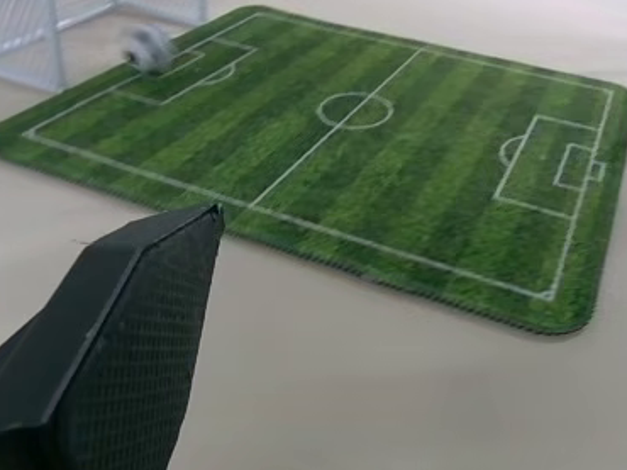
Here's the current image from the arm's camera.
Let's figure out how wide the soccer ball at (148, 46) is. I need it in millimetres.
Around 22 mm.
